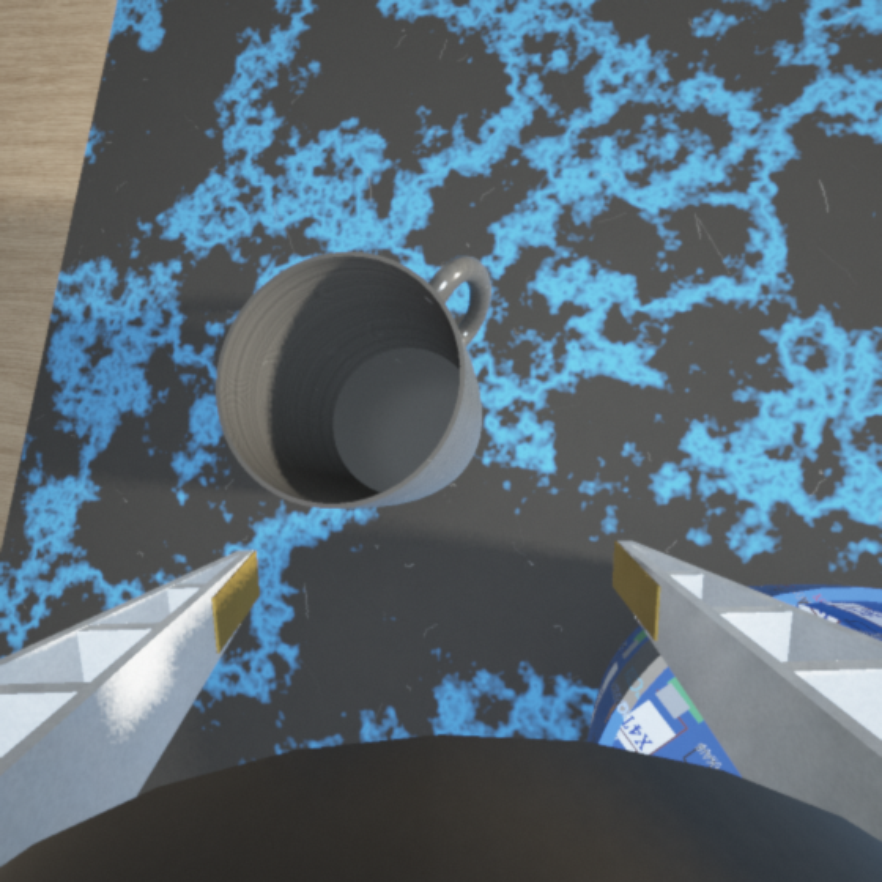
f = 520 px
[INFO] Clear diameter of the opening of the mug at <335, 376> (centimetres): 9 centimetres
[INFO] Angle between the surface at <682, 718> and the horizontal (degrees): 0 degrees
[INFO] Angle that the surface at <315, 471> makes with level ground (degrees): 87 degrees
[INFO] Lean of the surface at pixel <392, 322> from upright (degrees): 3 degrees
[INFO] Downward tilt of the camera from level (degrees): 78 degrees
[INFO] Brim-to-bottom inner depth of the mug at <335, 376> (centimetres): 10 centimetres
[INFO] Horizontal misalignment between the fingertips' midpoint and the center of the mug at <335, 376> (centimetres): 8 centimetres
